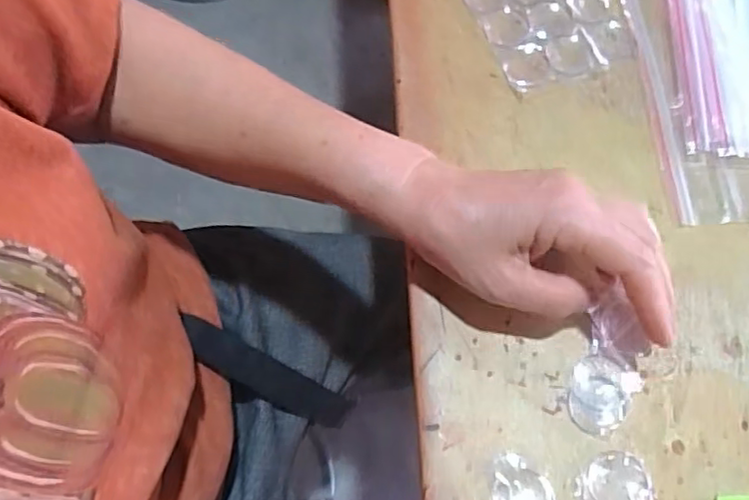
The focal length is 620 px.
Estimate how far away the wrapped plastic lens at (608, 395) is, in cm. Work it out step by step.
Edges: (614, 361), (582, 430)
True size ≈ 4.1 cm
Apparent size = sqrt((614 - 582)^2 + (430 - 361)^2) = 76 px
Distance = focal length * true size / apparent size = 620 * 4.1 / 76 = 33.4 cm
